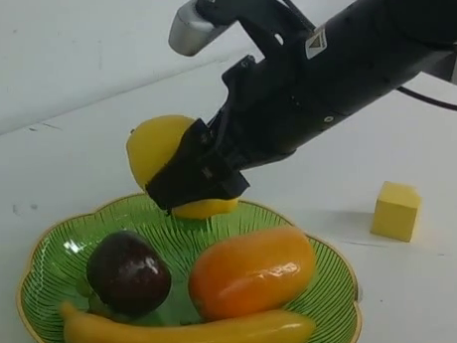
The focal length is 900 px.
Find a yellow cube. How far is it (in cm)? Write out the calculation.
Pixel: (397, 206)
Opposite edges: (390, 236), (403, 184)
Span in the image = √((403 − 390)² + (236 − 184)²) = 54 px
Actual span ≈ 4.7 cm
Depth = focal length × actual span ÷ span in the image = 900 × 4.7 ÷ 54 = 78.3 cm
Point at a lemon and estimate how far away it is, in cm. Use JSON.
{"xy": [155, 136], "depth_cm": 66.2}
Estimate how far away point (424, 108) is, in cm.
101.6
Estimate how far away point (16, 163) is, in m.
0.89
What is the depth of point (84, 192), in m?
0.85
